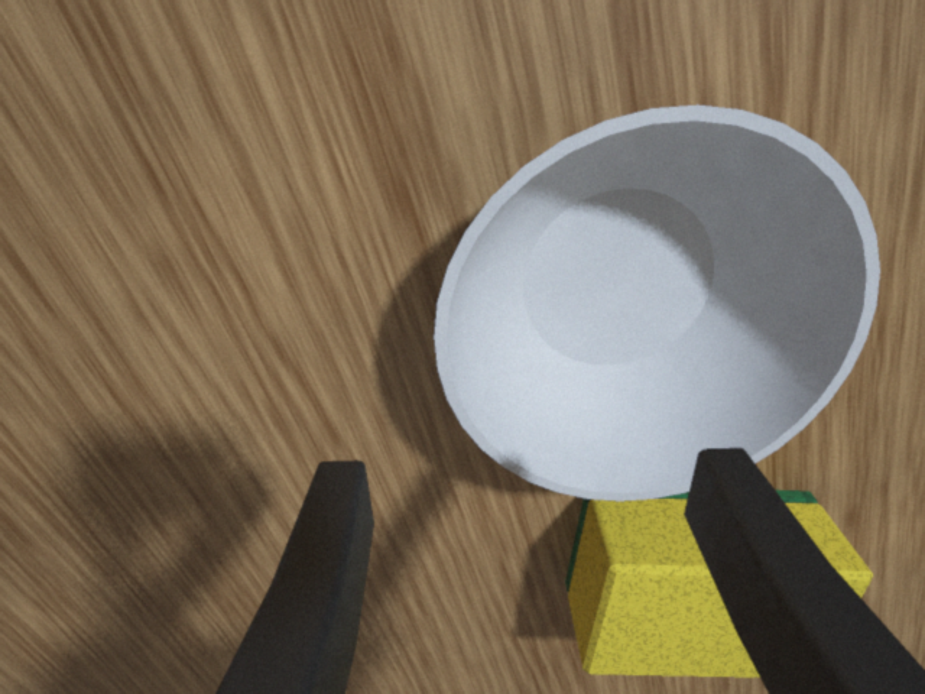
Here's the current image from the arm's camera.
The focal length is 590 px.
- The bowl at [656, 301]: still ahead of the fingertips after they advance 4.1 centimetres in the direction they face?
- Yes
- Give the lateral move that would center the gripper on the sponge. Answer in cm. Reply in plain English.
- Roughly 5.5 centimetres to the right.
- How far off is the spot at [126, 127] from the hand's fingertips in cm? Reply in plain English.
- It measures 14.2 centimetres.
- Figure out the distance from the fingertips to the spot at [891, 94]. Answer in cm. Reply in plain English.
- About 14.8 centimetres.
